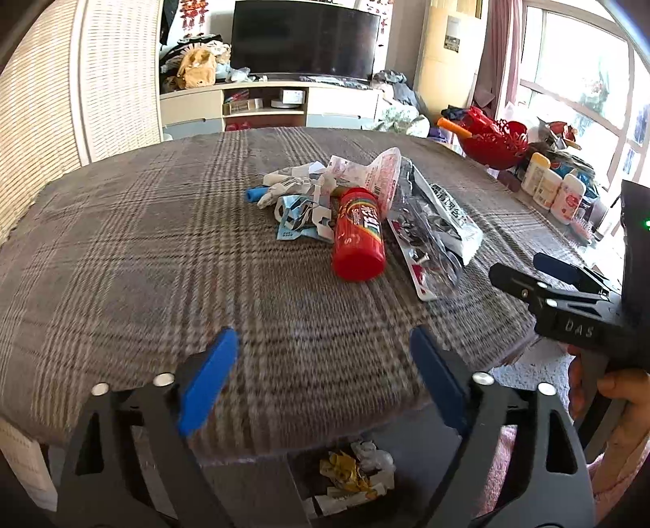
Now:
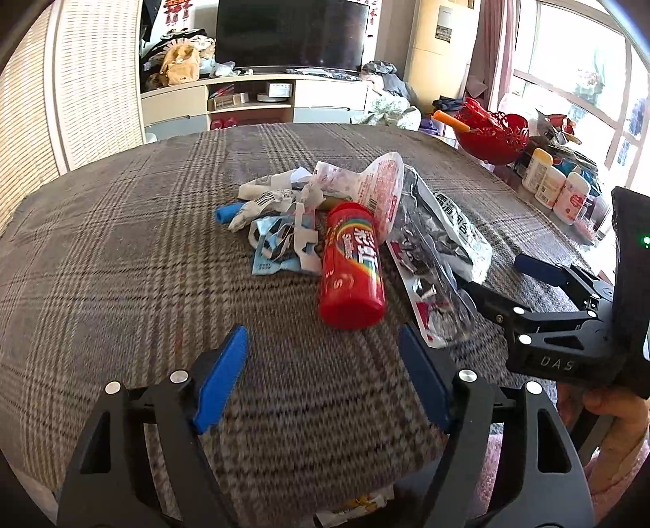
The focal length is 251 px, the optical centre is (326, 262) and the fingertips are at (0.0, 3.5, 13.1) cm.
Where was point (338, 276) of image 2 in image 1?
[348, 236]
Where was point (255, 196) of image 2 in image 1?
[279, 182]
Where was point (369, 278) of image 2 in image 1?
[373, 238]
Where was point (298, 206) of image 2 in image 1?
[316, 188]
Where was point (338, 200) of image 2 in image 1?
[348, 188]
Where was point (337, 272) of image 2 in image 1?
[347, 234]
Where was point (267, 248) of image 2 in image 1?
[290, 221]
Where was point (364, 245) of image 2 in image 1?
[369, 216]
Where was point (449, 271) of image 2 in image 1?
[440, 243]
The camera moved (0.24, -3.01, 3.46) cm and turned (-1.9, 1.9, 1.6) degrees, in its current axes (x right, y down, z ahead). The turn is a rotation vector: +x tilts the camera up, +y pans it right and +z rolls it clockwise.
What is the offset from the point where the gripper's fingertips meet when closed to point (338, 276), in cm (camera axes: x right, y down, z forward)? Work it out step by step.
In image 1: (348, 236)
Lens distortion: small
Corrected for the turn = (348, 236) rotated by (1.9, -1.9, -1.6) degrees = (339, 227)
Shift in y = 227 - 276 = -49 px
Pixels from centre = 227 - 262 = -35 px
Depth = (focal length × move down - pixels from centre × move ahead) / shift = (251 × (-3.01) - (-35) × 3.46) / (-49) = (-755.51 - (-121.1)) / (-49) = -634.41 / (-49) = 12.9 cm
Right of the camera = (x - centre x) × depth / focal length = (338 - 326) × 12.9 / 251 = 0.6 cm
Down from the camera = (y - centre y) × depth / focal length = (276 - 262) × 12.9 / 251 = 0.7 cm
Offset = (right, down, depth) - fingertips = (0.6, 0.7, 12.9) - (0.0, 3.5, 13.1) = (0.6, -2.8, -0.2) cm
Would the fingertips close on that exact spot? no
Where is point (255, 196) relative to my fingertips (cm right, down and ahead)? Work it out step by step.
In image 1: (279, 182)
Lens distortion: too large to triangulate
Depth ≈ 21.2 cm
Right of the camera ≈ -6.3 cm
Down from the camera ≈ -5.8 cm
Offset = (right, down, depth) - fingertips = (-6.3, -5.8, 21.2) - (0.0, 3.5, 13.1) = (-6.3, -9.3, 8.1) cm
Would the fingertips close on that exact spot? no
